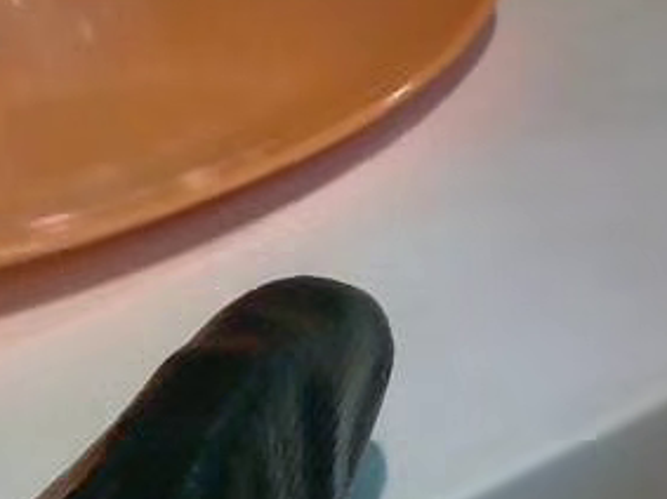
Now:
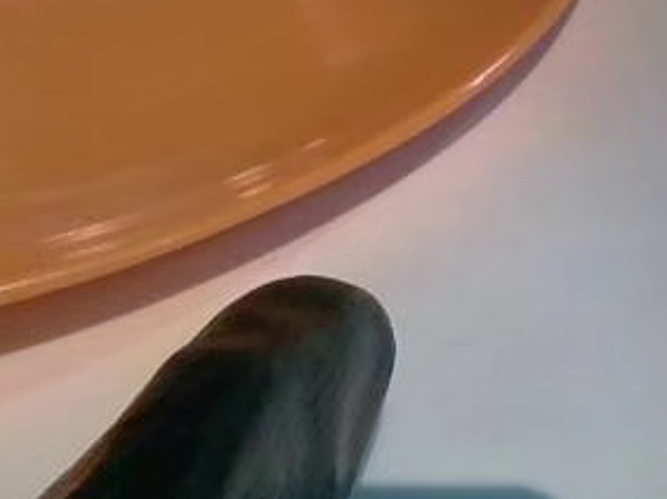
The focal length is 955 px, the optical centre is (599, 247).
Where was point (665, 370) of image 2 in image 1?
[512, 311]
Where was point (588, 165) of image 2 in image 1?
[473, 176]
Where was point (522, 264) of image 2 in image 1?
[409, 245]
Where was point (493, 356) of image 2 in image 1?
hidden
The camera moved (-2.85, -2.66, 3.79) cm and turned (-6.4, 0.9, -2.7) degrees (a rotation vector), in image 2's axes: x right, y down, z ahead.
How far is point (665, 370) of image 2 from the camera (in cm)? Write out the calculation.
Match in image 1: (512, 311)
Lens distortion: small
Corrected for the turn = (512, 311) rotated by (6.4, -0.9, 2.7) degrees = (497, 200)
Disparity in y = 200 − 370 = -170 px
Pixels from centre = 200 − 247 = -47 px
Depth = (focal length × move down − pixels from centre × move ahead) / disparity = (955 × (-2.66) − (-47) × 3.79) / (-170) = (-2540.3 − (-178.13)) / (-170) = -2362.17 / (-170) = 13.9 cm
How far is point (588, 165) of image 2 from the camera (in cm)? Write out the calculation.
Match in image 1: (473, 176)
Lens distortion: small
Corrected for the turn = (473, 176) rotated by (6.4, -0.9, 2.7) degrees = (462, 61)
Disparity in x = 462 − 588 = -126 px
Pixels from centre = 462 − 599 = -137 px
Depth = (focal length × move right − pixels from centre × move ahead) / disparity = (955 × (-2.85) − (-137) × 3.79) / (-126) = (-2721.75 − (-519.23)) / (-126) = -2202.52 / (-126) = 17.5 cm
